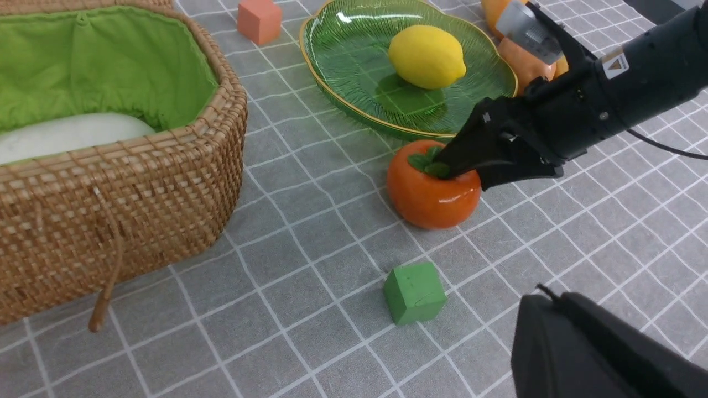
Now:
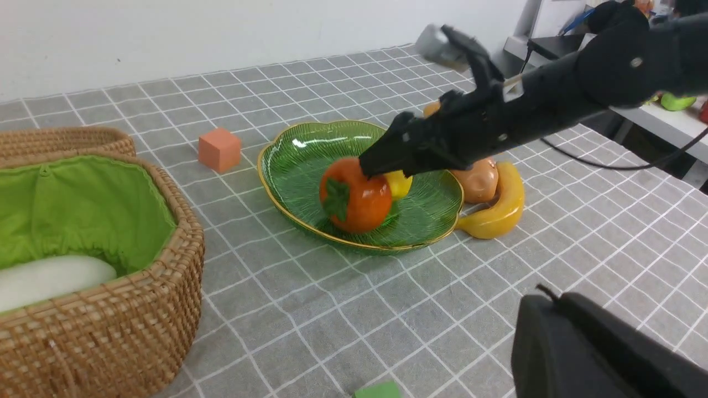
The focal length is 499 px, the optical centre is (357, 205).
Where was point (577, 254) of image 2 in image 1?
[631, 157]
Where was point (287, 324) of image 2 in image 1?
[326, 202]
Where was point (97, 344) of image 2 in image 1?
[141, 197]
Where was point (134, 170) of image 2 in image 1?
[173, 25]
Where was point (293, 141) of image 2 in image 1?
[337, 15]
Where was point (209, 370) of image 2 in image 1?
[249, 238]
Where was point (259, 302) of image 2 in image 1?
[299, 179]
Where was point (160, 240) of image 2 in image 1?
[202, 100]
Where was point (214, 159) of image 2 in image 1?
[254, 29]
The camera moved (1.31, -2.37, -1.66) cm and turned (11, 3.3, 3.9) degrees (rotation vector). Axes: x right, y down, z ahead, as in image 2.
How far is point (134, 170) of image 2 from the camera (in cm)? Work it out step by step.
In image 1: (173, 25)
Lens distortion: small
Corrected for the turn = (173, 25) rotated by (-11, -3.3, -3.9) degrees = (141, 138)
Parallax in y = 138 - 170 = -32 px
Pixels from centre = 138 - 205 = -67 px
Depth = (focal length * move down - pixels from centre * move ahead) / parallax = (499 * (-2.37) - (-67) * (-1.66)) / (-32) = (-1182.63 - 111.22) / (-32) = -1293.85 / (-32) = 40.4 cm
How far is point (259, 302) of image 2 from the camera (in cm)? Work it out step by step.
In image 1: (299, 179)
Lens distortion: small
Corrected for the turn = (299, 179) rotated by (-11, -3.3, -3.9) degrees = (271, 281)
Parallax in y = 281 - 302 = -21 px
Pixels from centre = 281 - 205 = 76 px
Depth = (focal length * move down - pixels from centre * move ahead) / parallax = (499 * (-2.37) - 76 * (-1.66)) / (-21) = (-1182.63 - (-126.16)) / (-21) = -1056.47 / (-21) = 50.3 cm
